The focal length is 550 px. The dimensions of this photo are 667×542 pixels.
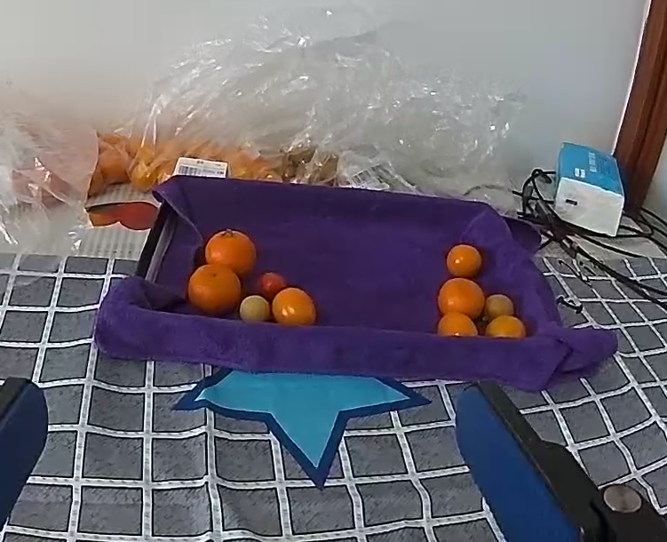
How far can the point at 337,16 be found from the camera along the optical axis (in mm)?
584

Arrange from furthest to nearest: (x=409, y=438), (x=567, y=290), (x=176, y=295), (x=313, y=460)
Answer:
(x=567, y=290)
(x=176, y=295)
(x=409, y=438)
(x=313, y=460)

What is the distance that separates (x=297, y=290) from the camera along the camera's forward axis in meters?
0.414

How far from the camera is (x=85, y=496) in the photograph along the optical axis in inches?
10.89

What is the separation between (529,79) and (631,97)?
19.2 centimetres

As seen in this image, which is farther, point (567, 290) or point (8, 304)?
point (567, 290)

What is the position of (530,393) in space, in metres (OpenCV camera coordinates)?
(0.155, 0.095, 0.400)

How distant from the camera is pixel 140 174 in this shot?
0.552 m

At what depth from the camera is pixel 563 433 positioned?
1.212 ft

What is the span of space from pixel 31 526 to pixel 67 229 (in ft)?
0.871

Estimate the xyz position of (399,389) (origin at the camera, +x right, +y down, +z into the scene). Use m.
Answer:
(0.049, 0.086, 0.390)

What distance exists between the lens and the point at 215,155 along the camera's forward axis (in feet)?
1.851

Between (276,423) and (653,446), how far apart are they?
0.933 feet

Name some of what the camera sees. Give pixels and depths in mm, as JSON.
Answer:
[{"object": "purple-lined tray", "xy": [351, 240], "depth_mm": 526}]

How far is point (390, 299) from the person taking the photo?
0.463 m

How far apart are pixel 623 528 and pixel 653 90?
0.804m

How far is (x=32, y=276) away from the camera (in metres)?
0.409

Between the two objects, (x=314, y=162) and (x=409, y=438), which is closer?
(x=409, y=438)
